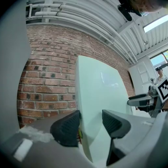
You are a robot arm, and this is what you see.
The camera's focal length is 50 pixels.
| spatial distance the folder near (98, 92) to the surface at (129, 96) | 121.5 centimeters. |
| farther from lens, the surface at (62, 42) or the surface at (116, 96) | The surface at (62, 42). |
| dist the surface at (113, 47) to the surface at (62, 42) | 145.1 centimeters. |
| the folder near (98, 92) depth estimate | 11.1 centimeters. |
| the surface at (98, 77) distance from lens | 12.9 centimeters. |
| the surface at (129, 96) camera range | 81.6 centimeters. |
